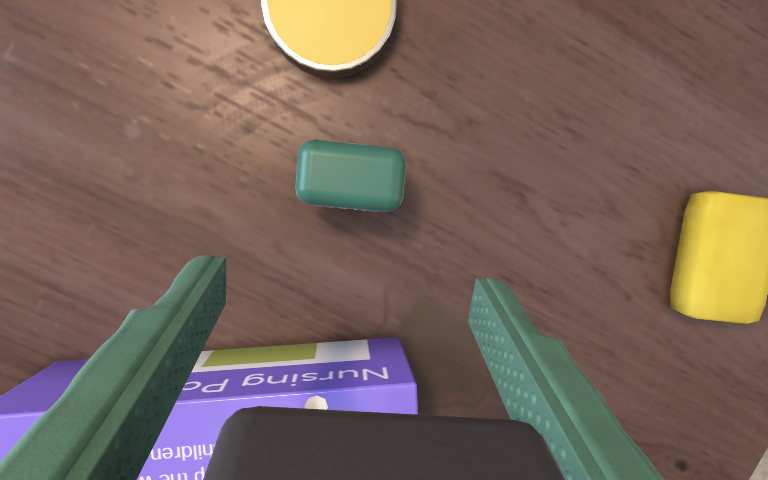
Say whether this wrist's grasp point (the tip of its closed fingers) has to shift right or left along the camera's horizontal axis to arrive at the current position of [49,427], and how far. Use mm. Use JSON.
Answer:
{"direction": "left", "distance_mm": 45}

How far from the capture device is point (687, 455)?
38.9cm

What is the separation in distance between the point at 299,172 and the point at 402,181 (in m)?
0.06

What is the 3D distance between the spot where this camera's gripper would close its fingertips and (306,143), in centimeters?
12.8

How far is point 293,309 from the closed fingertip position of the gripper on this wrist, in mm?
194

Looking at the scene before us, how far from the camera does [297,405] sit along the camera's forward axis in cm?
27.2

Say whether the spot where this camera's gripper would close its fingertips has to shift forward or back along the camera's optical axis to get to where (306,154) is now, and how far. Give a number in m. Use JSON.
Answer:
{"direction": "forward", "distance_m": 0.101}

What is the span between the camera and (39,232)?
332 millimetres

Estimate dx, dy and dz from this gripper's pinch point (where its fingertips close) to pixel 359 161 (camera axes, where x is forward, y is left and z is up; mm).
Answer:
(102, 2, 59)

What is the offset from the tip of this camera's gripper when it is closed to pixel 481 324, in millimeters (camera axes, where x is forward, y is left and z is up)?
(-12, -41, -9)

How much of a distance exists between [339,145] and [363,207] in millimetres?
36

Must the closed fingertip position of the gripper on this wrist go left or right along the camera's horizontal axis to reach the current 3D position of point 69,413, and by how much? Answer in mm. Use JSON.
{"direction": "left", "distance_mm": 44}

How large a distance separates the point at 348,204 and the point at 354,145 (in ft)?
0.10

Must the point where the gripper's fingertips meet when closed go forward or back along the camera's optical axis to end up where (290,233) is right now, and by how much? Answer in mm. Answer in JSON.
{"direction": "forward", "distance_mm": 178}

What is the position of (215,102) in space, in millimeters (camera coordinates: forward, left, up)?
(332, 111, 91)

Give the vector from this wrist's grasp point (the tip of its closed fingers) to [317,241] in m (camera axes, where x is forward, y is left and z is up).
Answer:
(0.180, 0.035, 0.016)

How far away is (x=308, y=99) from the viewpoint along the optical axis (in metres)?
0.34

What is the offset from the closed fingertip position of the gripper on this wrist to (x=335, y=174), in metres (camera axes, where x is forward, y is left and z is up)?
(0.102, 0.015, 0.052)

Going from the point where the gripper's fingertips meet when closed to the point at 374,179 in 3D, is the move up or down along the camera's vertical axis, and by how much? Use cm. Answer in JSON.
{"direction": "up", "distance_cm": 4.9}

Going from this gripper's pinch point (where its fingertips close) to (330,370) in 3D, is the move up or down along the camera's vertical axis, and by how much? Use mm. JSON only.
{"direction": "down", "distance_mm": 61}
